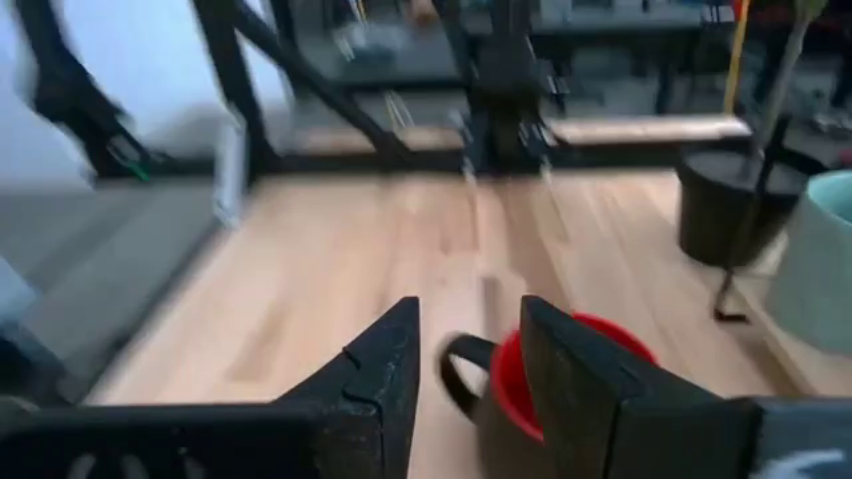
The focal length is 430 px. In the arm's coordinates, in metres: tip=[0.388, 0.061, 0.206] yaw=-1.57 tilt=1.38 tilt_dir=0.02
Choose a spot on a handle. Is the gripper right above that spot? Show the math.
Handle: at (469, 346)
Going straight down, the gripper lands: below the image
Gap right in the image ≈ 0.005 m
Gap up in the image ≈ 0.108 m
Image right, in the arm's axes = (cos(yaw), sin(yaw)) = (cos(-1.57), sin(-1.57)) = (0.001, -1.000)
Image up, in the arm's axes = (-sin(yaw), cos(yaw)) = (1.000, 0.001)
Move = gap right · image right + gap up · image up = 0.005 · (0.001, -1.000) + 0.108 · (1.000, 0.001) = (0.108, -0.005) m
Goal = tip + move = (0.388, 0.061) + (0.108, -0.005) = (0.496, 0.056) m
Distance to move = √(0.108² + (-0.005)²) = 0.108 m
Lined up (within 0.02 m)? 0.108 ≥ 0.02, so no
